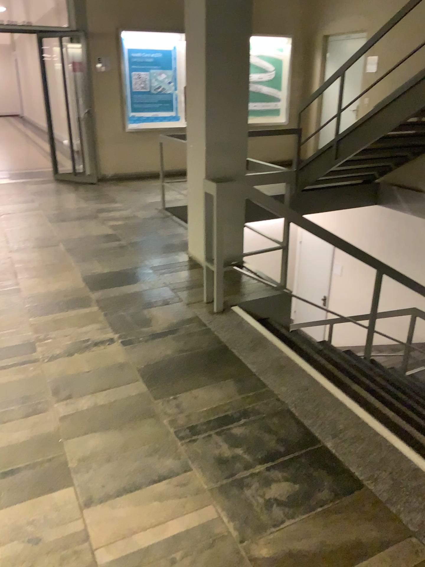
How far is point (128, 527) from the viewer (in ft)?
5.53

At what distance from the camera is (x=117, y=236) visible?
15.9ft

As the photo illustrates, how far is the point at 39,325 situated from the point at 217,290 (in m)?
1.20

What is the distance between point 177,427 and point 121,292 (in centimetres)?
161

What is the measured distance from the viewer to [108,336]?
2.97m

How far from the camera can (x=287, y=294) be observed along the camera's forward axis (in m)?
3.64

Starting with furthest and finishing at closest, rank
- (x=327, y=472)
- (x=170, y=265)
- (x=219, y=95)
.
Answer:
(x=170, y=265), (x=219, y=95), (x=327, y=472)

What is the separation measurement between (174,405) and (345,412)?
0.83 meters

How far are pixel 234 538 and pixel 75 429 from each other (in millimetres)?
899

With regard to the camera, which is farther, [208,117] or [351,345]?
[351,345]

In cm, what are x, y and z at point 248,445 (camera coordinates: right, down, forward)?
(16, 74, 208)

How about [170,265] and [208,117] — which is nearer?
[208,117]

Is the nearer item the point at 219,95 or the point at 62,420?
the point at 62,420

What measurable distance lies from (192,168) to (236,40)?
3.20ft

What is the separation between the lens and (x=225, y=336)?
2.97 meters

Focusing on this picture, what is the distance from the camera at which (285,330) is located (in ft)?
11.5

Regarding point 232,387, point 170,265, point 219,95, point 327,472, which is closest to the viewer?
point 327,472

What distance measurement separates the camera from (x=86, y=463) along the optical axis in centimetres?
197

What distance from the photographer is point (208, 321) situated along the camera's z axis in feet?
10.4

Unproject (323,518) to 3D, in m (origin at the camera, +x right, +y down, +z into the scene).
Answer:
(0.41, 0.88, 1.72)

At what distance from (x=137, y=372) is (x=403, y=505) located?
1.44m

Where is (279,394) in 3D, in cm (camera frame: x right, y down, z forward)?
(35, 60, 242)

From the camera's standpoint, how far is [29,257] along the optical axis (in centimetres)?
428
